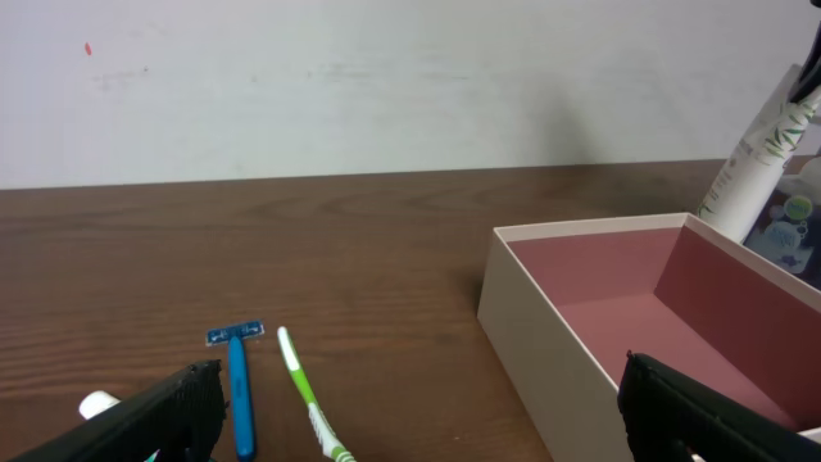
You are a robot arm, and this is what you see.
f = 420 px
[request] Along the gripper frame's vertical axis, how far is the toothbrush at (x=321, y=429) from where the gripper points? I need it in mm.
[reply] 151 down
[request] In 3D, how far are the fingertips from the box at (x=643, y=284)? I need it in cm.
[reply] 37.5
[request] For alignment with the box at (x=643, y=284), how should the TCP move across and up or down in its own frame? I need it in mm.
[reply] 220 right / 148 down
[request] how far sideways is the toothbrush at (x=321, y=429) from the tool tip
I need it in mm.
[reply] 57 left
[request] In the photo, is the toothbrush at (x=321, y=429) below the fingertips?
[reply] yep
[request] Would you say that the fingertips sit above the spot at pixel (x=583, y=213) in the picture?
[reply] nope
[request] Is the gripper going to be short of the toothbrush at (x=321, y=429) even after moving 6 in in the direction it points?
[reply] nope
